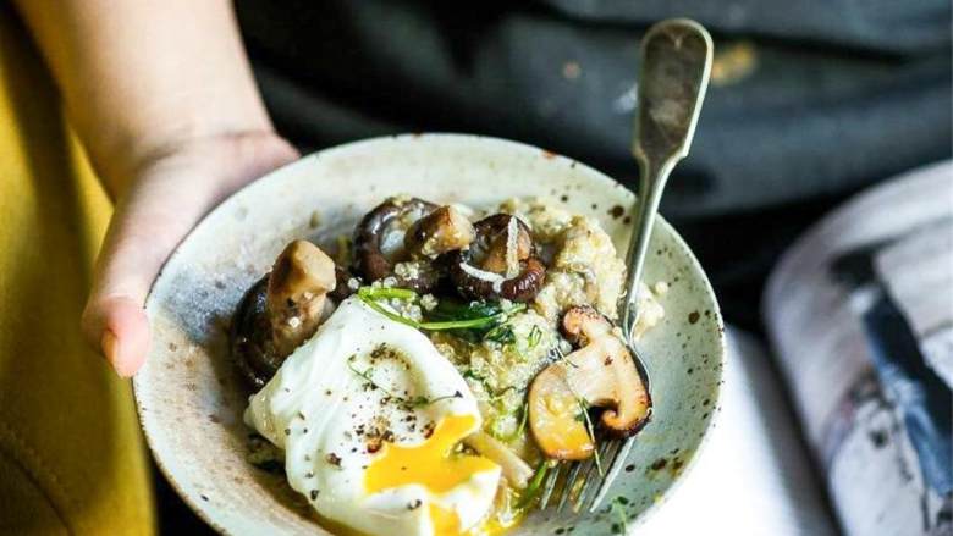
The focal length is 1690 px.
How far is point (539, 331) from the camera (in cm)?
56.1
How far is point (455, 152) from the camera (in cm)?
64.5
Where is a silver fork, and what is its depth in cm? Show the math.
Position in the image: (656, 161)
Opposite edges: (579, 509), (686, 22)
Size in pixels = √((686 − 579)² + (509 − 22)²) = 499 px
Real size ≈ 18.6 cm
Distance from the camera = focal length × real size ÷ size in pixels = 1690 × 18.6 ÷ 499 = 63.0 cm
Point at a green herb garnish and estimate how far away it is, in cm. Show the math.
Position in the image: (450, 324)
Opposite edges: (358, 297), (523, 309)
Size in pixels = √((523 − 358)² + (309 − 297)²) = 165 px
Real size ≈ 5.5 cm
Distance from the camera = focal length × real size ÷ size in pixels = 1690 × 5.5 ÷ 165 = 56.3 cm
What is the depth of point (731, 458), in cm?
67.6
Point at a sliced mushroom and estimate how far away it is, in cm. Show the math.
Position in the image: (587, 388)
Opposite edges: (561, 458), (611, 324)
Size in pixels = √((611 − 561)² + (458 − 324)²) = 143 px
Real size ≈ 4.7 cm
Distance from the camera = focal length × real size ÷ size in pixels = 1690 × 4.7 ÷ 143 = 55.5 cm
